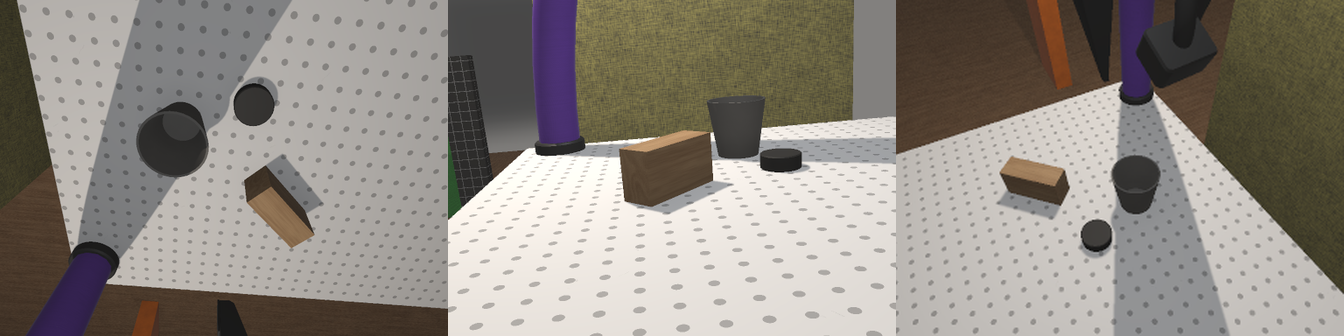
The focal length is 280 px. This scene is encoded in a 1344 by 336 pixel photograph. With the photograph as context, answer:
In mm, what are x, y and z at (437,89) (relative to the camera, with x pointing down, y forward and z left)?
(-110, 393, -298)

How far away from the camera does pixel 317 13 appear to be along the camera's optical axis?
1.146 ft

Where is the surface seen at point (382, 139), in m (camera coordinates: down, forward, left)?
(-0.044, 0.430, -0.240)

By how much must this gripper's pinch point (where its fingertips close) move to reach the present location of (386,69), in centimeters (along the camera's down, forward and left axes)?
(-18.6, 27.0, -26.8)

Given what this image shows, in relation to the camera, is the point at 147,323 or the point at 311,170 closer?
the point at 311,170

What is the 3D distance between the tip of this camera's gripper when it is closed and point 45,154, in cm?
101.4

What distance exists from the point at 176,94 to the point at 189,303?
5.873ft

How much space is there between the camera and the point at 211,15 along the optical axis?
351 mm

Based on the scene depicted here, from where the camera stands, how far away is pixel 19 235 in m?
1.592

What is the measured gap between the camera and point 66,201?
48.9 centimetres

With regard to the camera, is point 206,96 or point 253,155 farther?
point 253,155

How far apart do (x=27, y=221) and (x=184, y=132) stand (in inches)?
61.13

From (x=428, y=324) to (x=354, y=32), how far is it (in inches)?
95.13

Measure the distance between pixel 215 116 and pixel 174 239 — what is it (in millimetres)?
253

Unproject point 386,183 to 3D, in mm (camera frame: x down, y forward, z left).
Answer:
(26, 468, -270)

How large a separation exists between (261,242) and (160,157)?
0.877ft

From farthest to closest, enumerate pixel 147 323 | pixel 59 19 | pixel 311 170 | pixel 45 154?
pixel 147 323 → pixel 45 154 → pixel 311 170 → pixel 59 19

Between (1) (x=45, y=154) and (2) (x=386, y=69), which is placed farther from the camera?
(1) (x=45, y=154)

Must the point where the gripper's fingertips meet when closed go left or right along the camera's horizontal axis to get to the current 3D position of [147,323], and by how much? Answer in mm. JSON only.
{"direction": "left", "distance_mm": 419}

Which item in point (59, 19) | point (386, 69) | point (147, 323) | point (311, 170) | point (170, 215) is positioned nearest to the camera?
point (59, 19)

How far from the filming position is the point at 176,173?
1.199 feet

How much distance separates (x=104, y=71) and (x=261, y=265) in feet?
1.441

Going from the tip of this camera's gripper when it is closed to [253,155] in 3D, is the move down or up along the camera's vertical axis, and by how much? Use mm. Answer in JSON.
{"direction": "up", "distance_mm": 73}

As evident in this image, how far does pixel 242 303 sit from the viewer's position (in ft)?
6.140

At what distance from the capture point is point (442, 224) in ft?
1.672

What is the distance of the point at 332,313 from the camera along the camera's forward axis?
75.51 inches

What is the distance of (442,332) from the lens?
2.017 m
